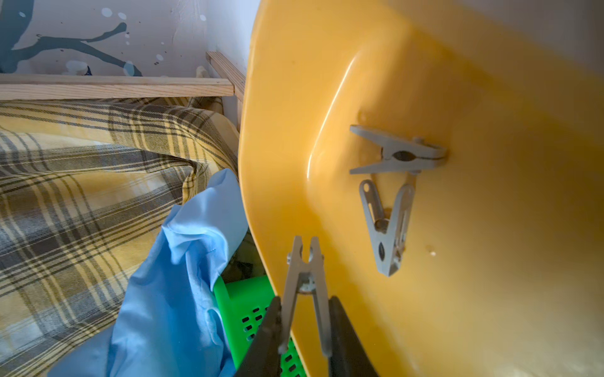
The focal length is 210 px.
[request] Sideways move to line up with the soft yellow plaid shirt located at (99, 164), please.
[reply] 27.5 centimeters to the left
[request] How far should the hand move laterally to line up with the green basket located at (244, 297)?
[reply] 5.9 centimeters to the left
[request] remaining end effector advance to the green basket?
[reply] around 7.6 centimeters
